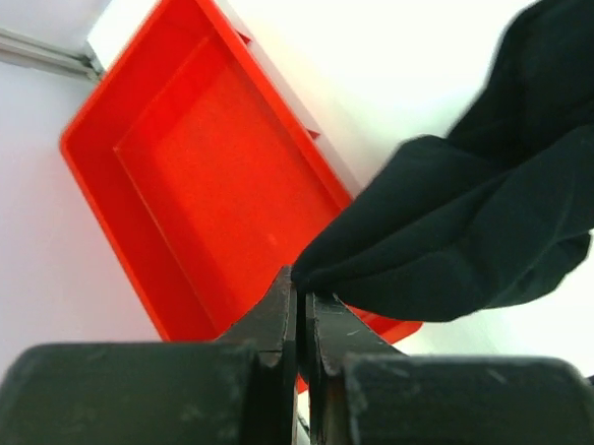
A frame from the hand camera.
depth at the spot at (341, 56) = 17.0 inches.
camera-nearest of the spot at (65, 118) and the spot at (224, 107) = The spot at (224, 107).
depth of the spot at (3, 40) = 21.2 inches.
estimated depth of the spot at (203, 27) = 18.9 inches.
